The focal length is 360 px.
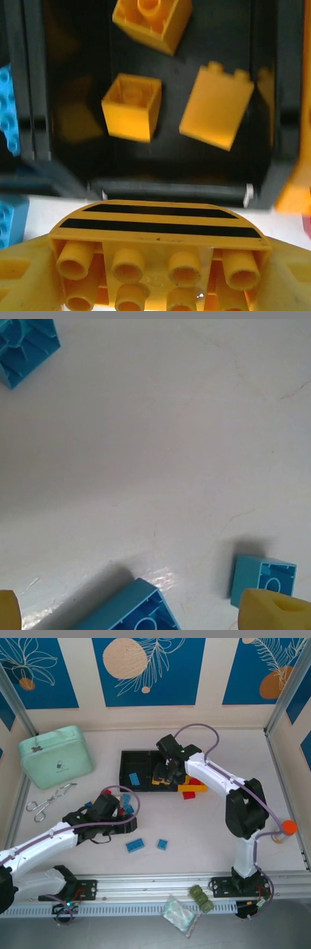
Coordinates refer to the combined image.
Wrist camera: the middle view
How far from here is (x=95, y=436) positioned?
18.0 cm

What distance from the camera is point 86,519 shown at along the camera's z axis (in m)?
0.178

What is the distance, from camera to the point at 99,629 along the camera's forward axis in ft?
0.532

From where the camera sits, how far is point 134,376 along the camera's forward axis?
0.191 m

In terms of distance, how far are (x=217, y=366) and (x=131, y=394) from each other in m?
0.064

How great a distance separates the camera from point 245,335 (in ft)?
0.760

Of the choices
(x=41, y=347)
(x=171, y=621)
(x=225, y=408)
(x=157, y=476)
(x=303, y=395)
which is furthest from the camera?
(x=303, y=395)

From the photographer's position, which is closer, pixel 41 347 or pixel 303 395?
pixel 41 347

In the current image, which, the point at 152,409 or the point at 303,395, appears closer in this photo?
the point at 152,409

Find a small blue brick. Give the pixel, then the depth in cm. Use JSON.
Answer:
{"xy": [264, 578], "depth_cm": 21.6}

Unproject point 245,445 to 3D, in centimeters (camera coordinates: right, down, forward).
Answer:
(5.7, -1.8, 23.3)

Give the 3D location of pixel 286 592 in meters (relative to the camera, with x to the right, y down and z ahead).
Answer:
(0.080, 0.072, 0.223)

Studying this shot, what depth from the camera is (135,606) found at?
166 mm

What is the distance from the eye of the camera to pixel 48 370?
0.547ft

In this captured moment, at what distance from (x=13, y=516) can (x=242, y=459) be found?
14.4 centimetres

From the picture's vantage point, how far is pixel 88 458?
178mm

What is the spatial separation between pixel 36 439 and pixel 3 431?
0.051 feet
